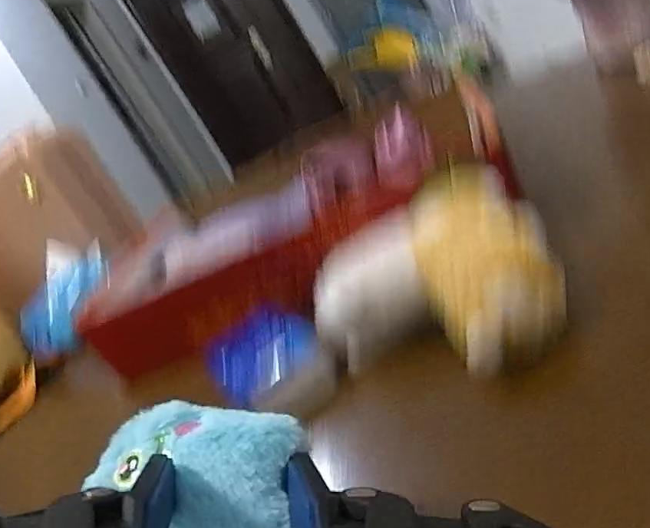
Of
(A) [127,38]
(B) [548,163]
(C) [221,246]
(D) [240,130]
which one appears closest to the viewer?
(B) [548,163]

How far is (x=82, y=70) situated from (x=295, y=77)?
200.0cm

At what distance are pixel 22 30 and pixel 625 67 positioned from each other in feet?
10.745

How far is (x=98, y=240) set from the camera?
2.245 feet

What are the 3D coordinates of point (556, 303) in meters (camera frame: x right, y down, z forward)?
(0.105, 0.015, 0.243)

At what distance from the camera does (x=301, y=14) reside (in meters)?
4.603

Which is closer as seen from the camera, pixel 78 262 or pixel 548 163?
pixel 548 163

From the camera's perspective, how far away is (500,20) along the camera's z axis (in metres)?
1.797

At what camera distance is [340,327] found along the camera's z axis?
30.0 centimetres

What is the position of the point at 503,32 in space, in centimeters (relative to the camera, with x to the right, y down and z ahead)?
(65.3, -82.7, 185.3)

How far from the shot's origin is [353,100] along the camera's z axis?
178.89 inches

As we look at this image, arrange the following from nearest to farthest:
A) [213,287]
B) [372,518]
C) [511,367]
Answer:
[372,518] → [511,367] → [213,287]

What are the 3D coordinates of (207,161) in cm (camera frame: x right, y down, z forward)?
(-100.0, -90.5, 486.5)

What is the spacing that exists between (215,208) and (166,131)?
4.008m

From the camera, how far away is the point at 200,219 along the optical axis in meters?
0.603

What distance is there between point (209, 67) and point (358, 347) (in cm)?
494.4

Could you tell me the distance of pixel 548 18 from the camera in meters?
1.351

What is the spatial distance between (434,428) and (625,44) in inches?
21.77

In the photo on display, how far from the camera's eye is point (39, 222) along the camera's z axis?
2.181 ft

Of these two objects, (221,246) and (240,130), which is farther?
(240,130)

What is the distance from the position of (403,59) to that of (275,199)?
2.327 meters

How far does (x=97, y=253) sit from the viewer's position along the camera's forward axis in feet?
1.968

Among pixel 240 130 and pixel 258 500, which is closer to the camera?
pixel 258 500
